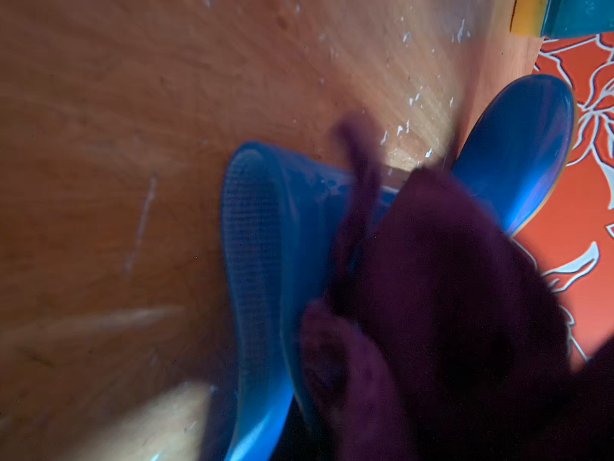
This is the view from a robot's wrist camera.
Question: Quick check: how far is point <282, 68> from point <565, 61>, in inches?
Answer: 27.4

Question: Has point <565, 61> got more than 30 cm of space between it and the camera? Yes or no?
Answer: Yes

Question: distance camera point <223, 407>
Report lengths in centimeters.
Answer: 8.8

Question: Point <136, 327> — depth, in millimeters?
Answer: 66

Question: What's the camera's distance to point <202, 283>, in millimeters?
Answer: 76

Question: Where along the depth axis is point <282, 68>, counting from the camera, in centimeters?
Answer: 7.3

